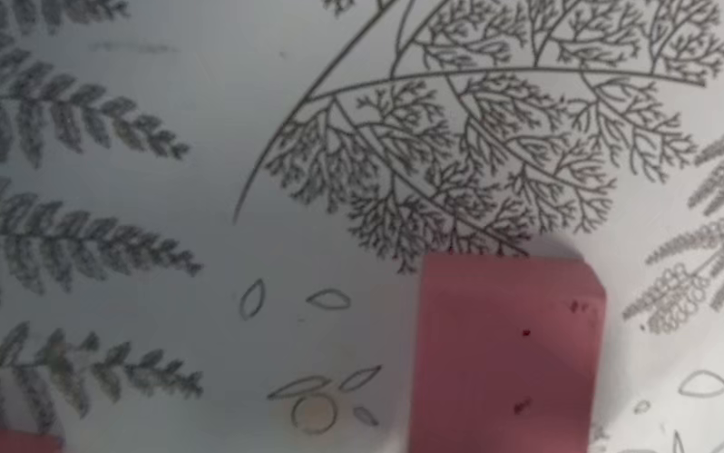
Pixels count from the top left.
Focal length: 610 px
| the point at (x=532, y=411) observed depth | 9 cm |
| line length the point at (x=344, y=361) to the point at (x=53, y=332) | 4 cm |
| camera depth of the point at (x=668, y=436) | 11 cm |
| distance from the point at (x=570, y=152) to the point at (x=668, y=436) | 5 cm |
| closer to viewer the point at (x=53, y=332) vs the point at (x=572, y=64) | The point at (x=572, y=64) |
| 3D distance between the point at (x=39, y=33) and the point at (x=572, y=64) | 8 cm |
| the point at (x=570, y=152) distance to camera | 9 cm |
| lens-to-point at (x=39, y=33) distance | 10 cm |
